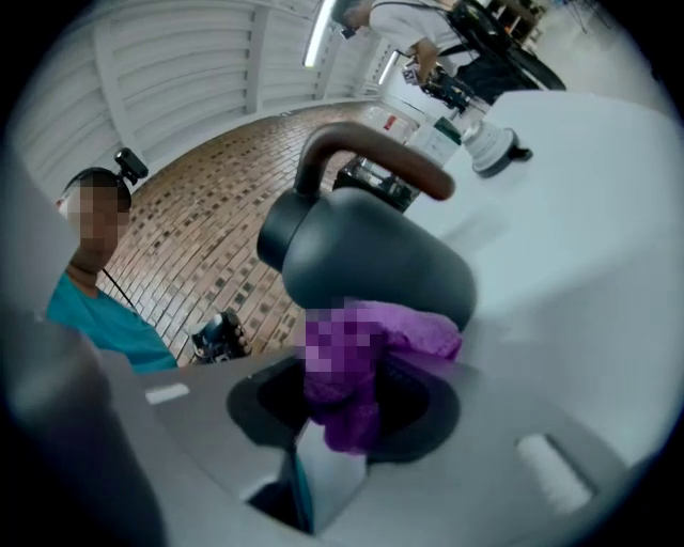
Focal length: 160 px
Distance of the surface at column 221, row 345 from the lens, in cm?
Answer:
About 27.6 centimeters
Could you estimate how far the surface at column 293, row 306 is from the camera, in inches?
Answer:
About 27.5 inches
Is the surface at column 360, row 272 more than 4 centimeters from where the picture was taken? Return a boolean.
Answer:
True
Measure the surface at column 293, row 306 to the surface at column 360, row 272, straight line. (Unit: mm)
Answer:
About 661 millimeters
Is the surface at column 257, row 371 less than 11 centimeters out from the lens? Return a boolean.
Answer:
True
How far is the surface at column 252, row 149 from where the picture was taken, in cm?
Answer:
About 105.8 centimeters
